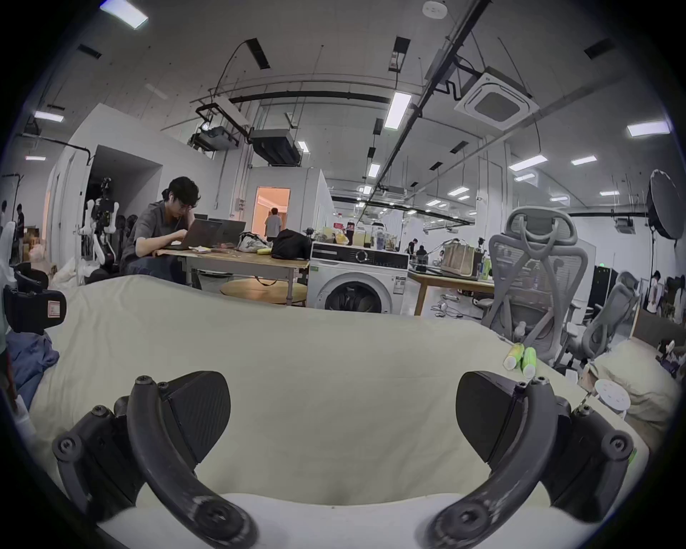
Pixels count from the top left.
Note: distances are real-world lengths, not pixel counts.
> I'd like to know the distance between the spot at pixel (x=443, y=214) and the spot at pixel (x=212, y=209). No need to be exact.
26 ft
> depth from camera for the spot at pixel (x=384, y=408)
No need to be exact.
1 ft
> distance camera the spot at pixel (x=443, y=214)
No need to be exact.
23 ft
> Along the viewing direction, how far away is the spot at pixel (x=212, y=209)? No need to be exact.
16 ft
